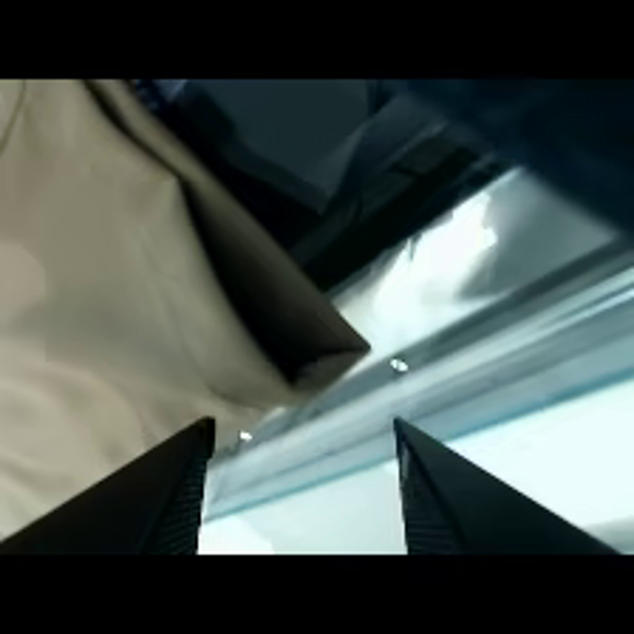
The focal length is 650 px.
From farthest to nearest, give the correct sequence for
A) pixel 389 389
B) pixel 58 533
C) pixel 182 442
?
pixel 389 389 > pixel 182 442 > pixel 58 533

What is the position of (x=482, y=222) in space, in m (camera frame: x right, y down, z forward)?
(0.049, -0.031, 0.155)

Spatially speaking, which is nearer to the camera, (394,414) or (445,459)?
(445,459)

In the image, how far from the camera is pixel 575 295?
156mm

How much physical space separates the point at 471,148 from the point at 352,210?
35mm

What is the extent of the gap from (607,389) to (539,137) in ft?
0.229

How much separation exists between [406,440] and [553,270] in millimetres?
54

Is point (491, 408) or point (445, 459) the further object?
point (491, 408)

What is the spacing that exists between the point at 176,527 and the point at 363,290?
87mm

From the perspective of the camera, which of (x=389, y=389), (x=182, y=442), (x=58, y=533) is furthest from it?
(x=389, y=389)

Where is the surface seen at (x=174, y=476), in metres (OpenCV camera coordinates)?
(-0.020, 0.025, 0.129)

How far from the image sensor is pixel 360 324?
0.634 ft

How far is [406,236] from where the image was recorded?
0.168 m

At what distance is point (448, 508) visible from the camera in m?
0.125

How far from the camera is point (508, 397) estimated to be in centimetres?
18.5

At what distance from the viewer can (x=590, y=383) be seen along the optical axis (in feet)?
0.558

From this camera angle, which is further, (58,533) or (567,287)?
(567,287)

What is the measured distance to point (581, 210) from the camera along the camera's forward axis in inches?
5.72

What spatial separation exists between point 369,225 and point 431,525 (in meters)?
0.078

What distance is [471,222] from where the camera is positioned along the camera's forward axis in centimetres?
15.6

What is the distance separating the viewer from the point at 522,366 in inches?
6.90

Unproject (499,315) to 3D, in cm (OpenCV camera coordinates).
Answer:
(5.8, -0.9, 16.8)
